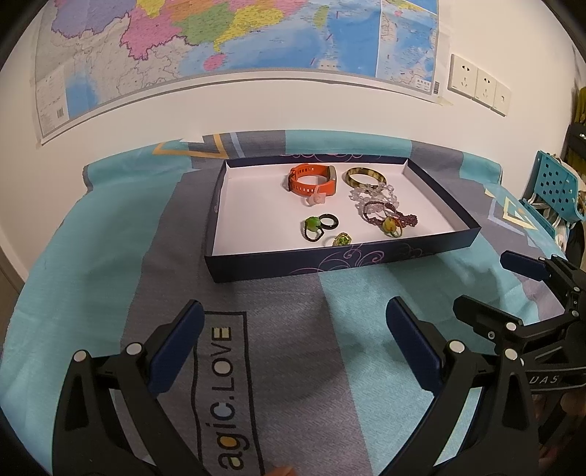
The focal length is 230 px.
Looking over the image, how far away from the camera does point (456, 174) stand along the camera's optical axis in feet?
1.401

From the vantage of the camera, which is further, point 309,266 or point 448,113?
point 448,113

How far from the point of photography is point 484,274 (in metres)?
0.188

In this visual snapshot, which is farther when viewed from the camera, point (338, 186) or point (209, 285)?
point (338, 186)

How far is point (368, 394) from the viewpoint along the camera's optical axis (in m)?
0.115

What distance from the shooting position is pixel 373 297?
0.571 ft

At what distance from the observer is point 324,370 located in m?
0.130

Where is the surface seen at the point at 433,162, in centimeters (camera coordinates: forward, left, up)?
(40.7, -30.3, 16.3)

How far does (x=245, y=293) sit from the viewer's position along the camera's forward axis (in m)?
0.174

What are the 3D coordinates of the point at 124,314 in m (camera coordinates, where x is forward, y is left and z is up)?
(0.143, 0.146, -0.067)

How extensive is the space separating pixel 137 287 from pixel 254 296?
0.113 meters

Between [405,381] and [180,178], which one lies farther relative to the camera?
[180,178]

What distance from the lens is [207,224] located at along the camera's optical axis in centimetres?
18.6

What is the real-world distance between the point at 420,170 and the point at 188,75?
411 millimetres

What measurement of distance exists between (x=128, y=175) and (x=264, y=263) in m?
0.365

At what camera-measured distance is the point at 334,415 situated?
0.105m

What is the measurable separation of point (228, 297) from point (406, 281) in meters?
0.157
